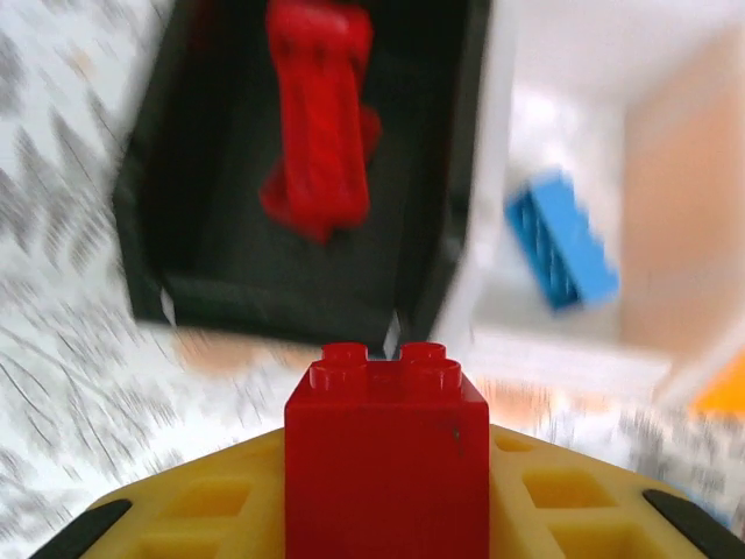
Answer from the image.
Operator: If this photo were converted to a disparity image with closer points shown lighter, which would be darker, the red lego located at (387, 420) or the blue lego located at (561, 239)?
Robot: The blue lego.
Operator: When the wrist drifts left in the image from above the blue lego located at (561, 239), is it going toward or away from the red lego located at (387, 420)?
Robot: Toward.
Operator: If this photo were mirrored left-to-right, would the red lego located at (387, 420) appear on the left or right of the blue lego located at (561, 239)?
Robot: Right.
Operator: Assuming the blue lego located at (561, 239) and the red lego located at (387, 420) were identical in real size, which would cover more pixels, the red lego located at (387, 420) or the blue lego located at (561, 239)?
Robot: The red lego.
